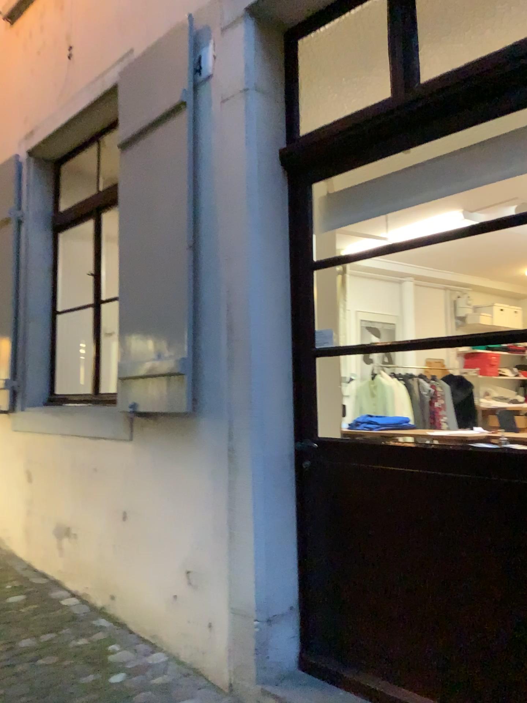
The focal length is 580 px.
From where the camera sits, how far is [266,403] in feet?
7.58

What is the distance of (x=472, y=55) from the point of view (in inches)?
76.7

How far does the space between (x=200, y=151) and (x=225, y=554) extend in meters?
1.72

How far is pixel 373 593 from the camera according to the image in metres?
2.12

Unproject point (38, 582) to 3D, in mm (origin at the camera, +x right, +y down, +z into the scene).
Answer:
(-1292, 1374, 3371)

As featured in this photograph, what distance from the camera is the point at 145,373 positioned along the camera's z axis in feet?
8.93

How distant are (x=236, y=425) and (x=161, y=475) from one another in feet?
1.91

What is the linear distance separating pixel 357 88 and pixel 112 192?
6.37 ft

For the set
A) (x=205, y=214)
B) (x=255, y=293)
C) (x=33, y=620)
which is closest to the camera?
(x=255, y=293)

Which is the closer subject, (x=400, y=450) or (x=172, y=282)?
(x=400, y=450)

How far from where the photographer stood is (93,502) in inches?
126

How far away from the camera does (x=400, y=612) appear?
203cm

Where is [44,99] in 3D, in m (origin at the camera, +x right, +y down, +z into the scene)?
(-1.49, -1.67, 3.98)

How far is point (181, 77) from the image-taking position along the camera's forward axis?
103 inches

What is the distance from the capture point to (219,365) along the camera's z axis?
2449mm

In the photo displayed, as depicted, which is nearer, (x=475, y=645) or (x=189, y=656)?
(x=475, y=645)

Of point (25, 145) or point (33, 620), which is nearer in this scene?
point (33, 620)

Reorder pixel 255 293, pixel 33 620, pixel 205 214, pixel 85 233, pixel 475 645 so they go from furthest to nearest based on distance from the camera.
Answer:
pixel 85 233
pixel 33 620
pixel 205 214
pixel 255 293
pixel 475 645

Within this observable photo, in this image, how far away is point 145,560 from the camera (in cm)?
280

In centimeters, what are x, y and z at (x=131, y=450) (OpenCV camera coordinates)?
(-65, 53, 293)

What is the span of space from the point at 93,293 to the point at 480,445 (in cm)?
265

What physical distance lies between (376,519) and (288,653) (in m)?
0.68

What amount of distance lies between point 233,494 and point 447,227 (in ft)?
4.28
